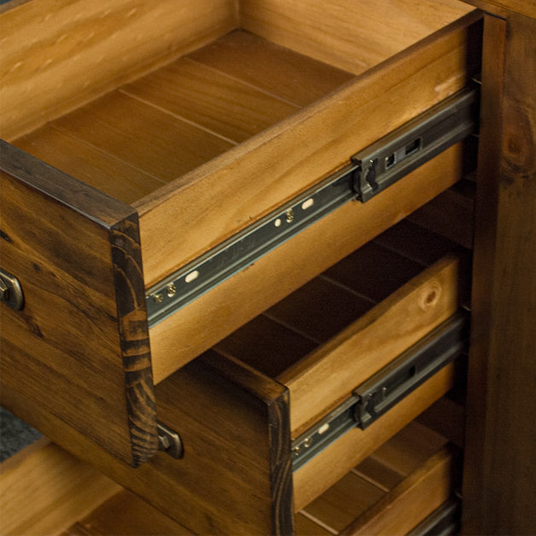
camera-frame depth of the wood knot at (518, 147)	138 cm.
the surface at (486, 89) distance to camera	138 cm.
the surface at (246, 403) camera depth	127 cm.
